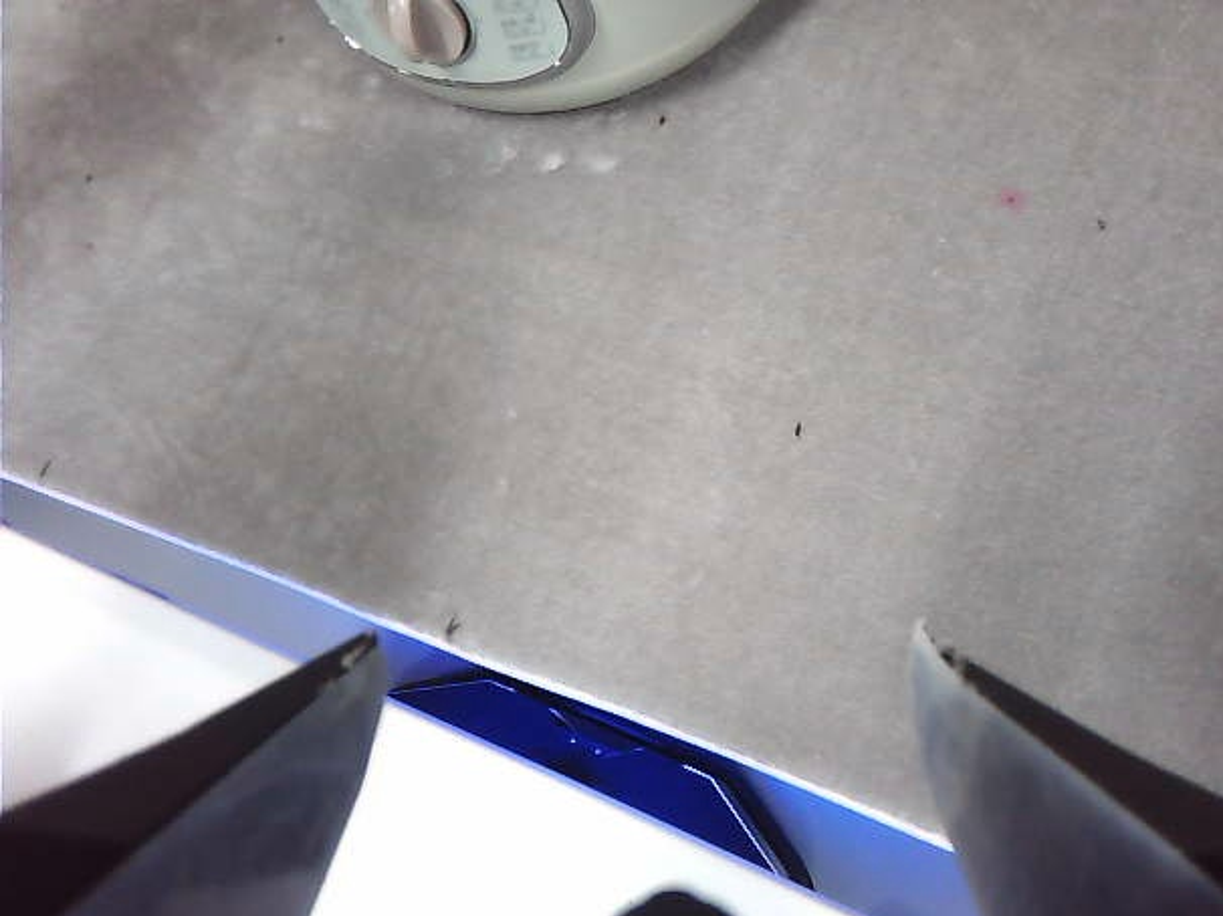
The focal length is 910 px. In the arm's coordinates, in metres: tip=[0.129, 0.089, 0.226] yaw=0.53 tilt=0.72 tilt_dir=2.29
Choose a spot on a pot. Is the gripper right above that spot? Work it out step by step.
Pot: pixel (535, 45)
Going straight down, the gripper lands at: (753, 741)
Gap right in the image ≈ -0.073 m
Gap up in the image ≈ 0.259 m
Image right, in the arm's axes = (cos(yaw), sin(yaw)) = (cos(0.53), sin(0.53)) = (0.863, 0.506)
Image up, in the arm's axes = (-sin(yaw), cos(yaw)) = (-0.506, 0.863)
Move = gap right × image right + gap up × image up = -0.073 × (0.863, 0.506) + 0.259 × (-0.506, 0.863) = (-0.194, 0.187) m
New position = tip + move = (0.129, 0.089) + (-0.194, 0.187) = (-0.065, 0.276) m
Length of the move = √((-0.194)² + 0.187²) = 0.269 m
Lined up (within 0.02 m)? 0.269 ≥ 0.02, so no
